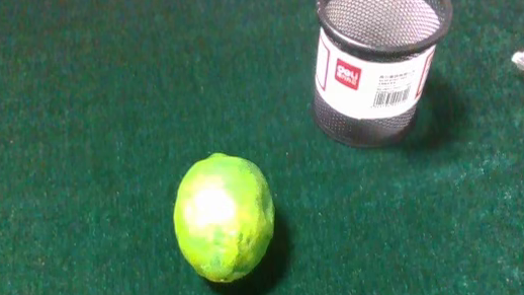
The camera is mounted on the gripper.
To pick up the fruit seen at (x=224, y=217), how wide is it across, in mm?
Maybe 62 mm.

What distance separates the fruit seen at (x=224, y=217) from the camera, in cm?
About 36 cm.

